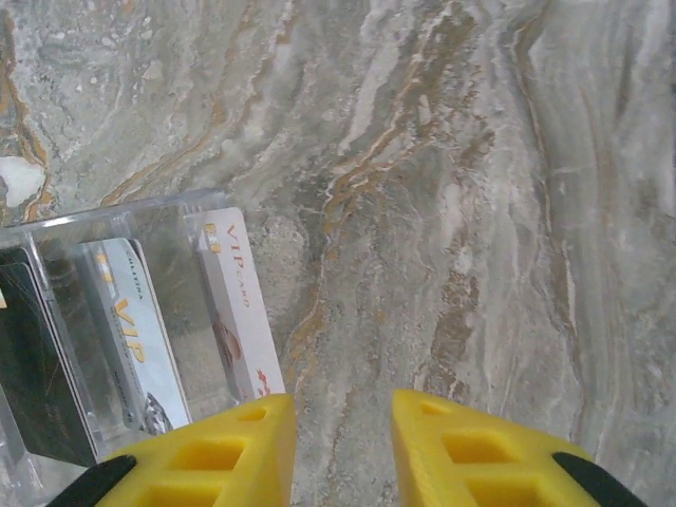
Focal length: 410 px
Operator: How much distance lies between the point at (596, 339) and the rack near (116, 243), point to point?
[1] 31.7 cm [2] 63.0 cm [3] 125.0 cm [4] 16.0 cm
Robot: 1
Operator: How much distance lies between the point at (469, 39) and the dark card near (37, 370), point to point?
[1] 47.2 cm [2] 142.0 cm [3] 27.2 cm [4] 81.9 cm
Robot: 3
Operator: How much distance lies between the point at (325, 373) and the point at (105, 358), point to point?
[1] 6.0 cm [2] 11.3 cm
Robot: 2
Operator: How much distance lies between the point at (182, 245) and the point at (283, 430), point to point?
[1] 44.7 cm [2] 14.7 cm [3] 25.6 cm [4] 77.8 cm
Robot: 2
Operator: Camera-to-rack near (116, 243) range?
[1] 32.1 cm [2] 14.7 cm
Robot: 2
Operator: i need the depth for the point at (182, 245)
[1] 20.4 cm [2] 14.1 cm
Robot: 1
